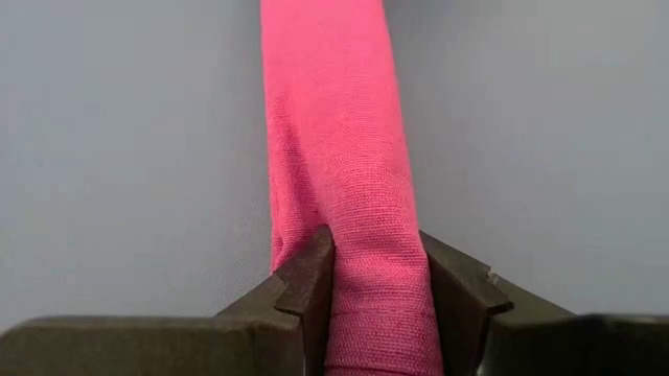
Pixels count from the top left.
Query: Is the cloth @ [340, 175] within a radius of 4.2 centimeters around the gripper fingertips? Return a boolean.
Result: True
